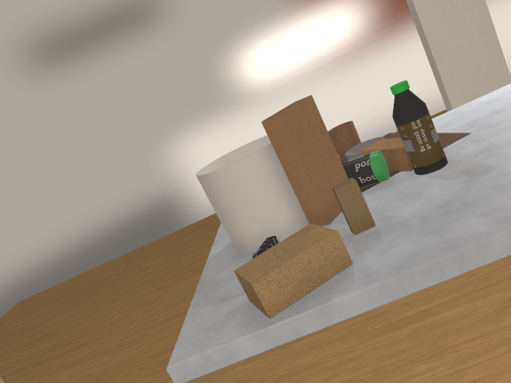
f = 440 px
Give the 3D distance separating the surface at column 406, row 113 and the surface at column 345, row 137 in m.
0.297

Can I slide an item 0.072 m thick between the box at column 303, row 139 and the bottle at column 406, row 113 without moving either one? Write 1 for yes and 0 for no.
1

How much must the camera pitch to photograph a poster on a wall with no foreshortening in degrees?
12

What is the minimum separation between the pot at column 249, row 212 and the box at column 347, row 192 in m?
0.117

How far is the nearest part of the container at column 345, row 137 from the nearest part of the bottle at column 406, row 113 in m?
0.240

